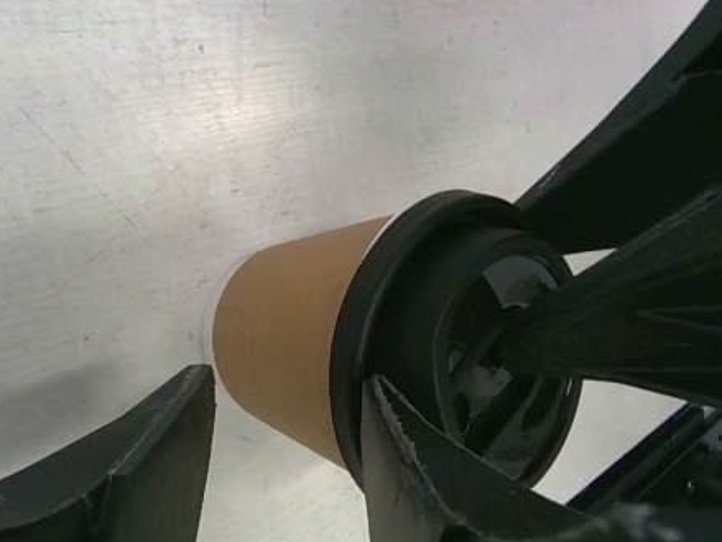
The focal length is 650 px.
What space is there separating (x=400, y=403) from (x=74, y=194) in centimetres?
12.8

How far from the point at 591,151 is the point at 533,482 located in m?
0.09

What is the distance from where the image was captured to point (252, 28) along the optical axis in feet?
0.77

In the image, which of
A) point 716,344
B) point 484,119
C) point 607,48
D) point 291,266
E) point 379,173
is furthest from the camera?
point 607,48

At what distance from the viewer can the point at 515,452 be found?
17.3 cm

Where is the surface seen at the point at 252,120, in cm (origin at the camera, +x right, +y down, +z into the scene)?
(-4.0, -5.4, 23.6)

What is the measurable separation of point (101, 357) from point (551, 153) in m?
0.27

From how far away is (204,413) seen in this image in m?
0.14

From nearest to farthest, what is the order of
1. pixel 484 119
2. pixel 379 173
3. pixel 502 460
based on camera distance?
pixel 502 460 < pixel 379 173 < pixel 484 119

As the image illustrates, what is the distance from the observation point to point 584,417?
1.310 ft

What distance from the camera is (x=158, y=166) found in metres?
0.21

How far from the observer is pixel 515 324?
0.534 feet

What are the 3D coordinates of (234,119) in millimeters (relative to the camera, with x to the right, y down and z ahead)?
(-45, -54, 230)

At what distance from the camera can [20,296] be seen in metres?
0.18

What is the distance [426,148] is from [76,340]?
176 millimetres

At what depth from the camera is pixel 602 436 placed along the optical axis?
0.41m

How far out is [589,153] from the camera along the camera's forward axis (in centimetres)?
17.6

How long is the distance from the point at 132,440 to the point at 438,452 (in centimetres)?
4.6

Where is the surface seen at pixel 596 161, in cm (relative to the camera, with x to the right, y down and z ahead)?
(6.1, -2.8, 17.7)

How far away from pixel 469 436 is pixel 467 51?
214 millimetres

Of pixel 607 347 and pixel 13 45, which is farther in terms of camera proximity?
pixel 13 45

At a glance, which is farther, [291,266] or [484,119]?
[484,119]

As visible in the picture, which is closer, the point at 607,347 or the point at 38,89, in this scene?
the point at 607,347
